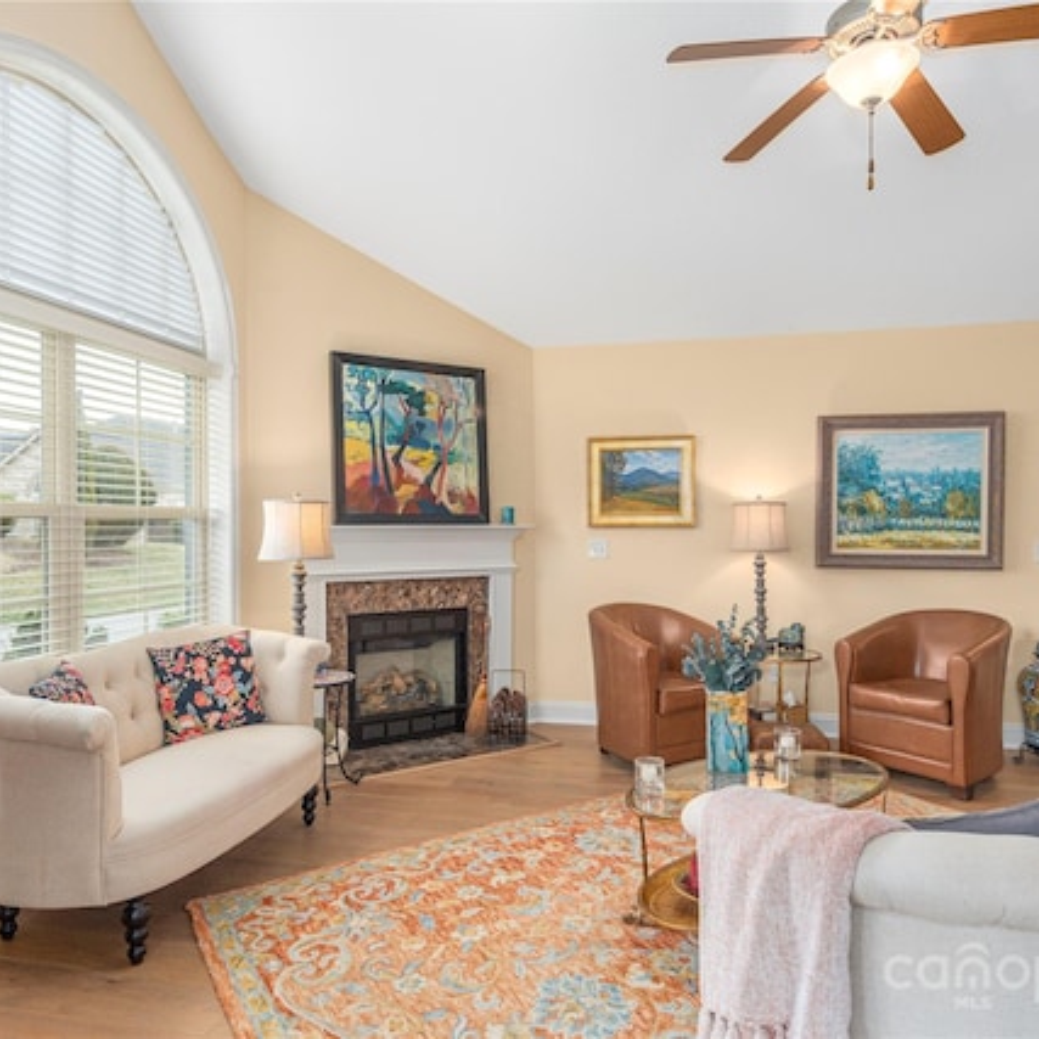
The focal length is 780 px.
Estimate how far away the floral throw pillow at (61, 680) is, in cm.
267.8
